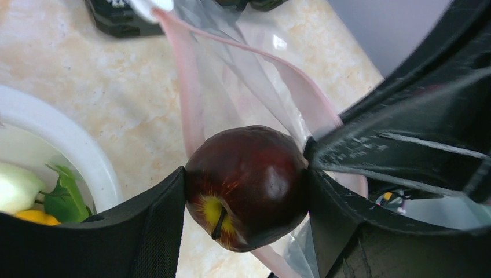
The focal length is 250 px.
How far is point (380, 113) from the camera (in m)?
0.11
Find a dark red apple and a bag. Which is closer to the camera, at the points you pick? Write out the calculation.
Dark red apple: at (246, 189), depth ≈ 11.6 cm
Bag: at (220, 76), depth ≈ 36.8 cm
Depths: 11.6 < 36.8
Closer to the camera: dark red apple
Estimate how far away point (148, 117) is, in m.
0.32
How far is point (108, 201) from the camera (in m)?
0.15
